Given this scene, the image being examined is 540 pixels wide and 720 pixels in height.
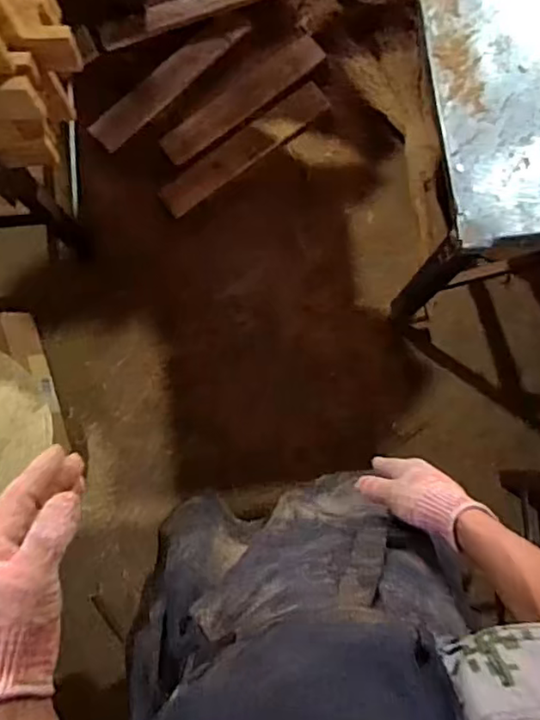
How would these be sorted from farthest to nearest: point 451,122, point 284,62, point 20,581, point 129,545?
point 284,62, point 129,545, point 451,122, point 20,581

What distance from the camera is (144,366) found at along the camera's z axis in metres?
1.483

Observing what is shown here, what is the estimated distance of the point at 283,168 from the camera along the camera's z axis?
5.080 feet

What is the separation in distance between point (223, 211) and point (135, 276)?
270mm

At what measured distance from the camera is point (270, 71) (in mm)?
1568

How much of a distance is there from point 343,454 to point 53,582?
1085 millimetres

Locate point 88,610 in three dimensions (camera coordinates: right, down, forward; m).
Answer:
(-0.401, 0.556, 1.398)

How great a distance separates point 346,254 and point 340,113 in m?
0.348

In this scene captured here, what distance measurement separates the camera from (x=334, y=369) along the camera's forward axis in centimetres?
148.8

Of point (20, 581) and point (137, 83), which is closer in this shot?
point (20, 581)

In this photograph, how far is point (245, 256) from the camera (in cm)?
155.0

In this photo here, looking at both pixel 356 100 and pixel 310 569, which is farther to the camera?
pixel 356 100

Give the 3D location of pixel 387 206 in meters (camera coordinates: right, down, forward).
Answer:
(0.274, -0.358, 1.452)

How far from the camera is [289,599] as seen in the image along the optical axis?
0.550 metres

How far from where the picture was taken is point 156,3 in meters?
1.540

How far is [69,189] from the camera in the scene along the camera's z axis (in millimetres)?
1509

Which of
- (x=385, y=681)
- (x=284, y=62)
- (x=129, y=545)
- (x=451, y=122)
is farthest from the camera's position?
(x=284, y=62)

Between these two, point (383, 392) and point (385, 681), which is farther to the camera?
point (383, 392)

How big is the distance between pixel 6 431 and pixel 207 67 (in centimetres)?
98.5

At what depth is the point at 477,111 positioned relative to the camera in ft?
2.905

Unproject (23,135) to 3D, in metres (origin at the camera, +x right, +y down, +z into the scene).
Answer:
(-0.383, -0.350, 1.002)

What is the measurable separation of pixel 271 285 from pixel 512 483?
2.397 feet

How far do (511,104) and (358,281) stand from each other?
62.7cm
